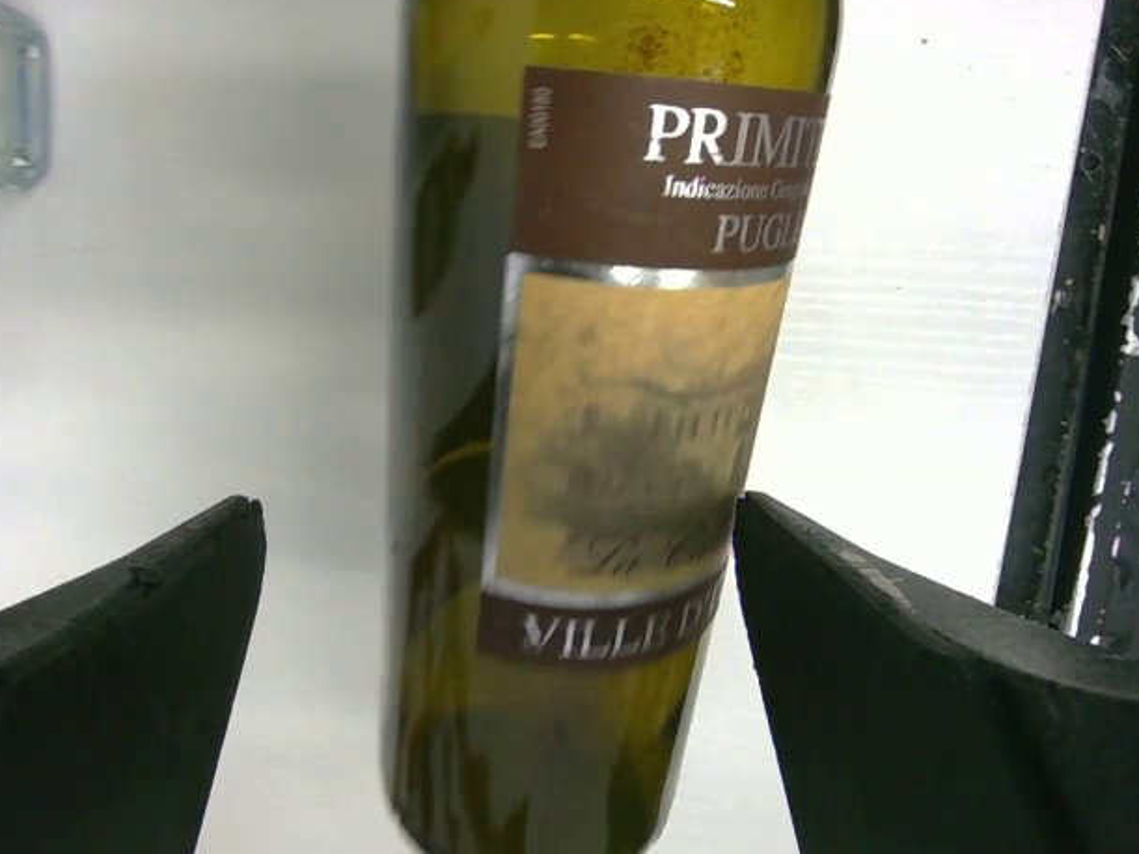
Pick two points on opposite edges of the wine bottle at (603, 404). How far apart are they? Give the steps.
Actual size ≈ 6.3 cm
Edges: (392, 396), (757, 411)
Size in the image = √((757 - 392)² + (411 - 396)²) = 365 px
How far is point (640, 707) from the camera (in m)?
0.145
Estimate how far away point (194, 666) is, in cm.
11.4
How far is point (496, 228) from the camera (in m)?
0.120
